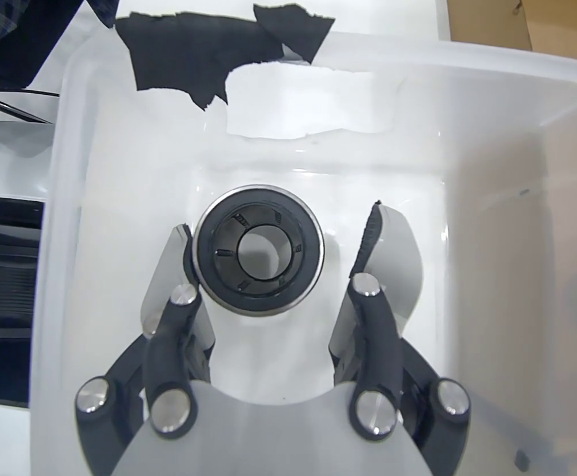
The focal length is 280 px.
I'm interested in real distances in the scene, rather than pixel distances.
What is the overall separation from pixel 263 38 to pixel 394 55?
0.043 m

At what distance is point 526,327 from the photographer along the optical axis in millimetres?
123

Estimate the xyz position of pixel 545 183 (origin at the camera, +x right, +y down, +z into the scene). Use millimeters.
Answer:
(114, -24, 113)

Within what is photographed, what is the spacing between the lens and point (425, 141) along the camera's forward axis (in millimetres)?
140

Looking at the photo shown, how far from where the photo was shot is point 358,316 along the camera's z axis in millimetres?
81

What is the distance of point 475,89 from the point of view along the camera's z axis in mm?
95

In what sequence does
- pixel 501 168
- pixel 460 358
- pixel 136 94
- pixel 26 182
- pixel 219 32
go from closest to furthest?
pixel 219 32, pixel 136 94, pixel 501 168, pixel 460 358, pixel 26 182

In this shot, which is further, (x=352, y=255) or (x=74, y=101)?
(x=352, y=255)

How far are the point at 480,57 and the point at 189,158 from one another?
0.501ft

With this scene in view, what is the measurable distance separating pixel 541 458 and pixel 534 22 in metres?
0.289

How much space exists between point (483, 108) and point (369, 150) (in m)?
0.058

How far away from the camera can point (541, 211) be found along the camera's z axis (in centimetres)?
11.5

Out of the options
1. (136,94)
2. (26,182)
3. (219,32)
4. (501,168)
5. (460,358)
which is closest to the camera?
(219,32)

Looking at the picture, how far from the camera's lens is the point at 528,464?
0.379 ft

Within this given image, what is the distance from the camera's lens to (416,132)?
0.131 metres

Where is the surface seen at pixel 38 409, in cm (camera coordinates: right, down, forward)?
(-7.2, 5.0, 7.5)

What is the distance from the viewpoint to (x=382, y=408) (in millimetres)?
59

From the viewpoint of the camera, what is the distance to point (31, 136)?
0.401 m

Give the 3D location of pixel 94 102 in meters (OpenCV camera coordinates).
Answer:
(-0.068, -0.047, 0.090)

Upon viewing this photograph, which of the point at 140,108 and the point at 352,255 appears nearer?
the point at 140,108

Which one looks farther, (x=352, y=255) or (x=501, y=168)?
(x=352, y=255)

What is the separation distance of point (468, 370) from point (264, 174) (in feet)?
0.564

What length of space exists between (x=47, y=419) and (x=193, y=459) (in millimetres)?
61
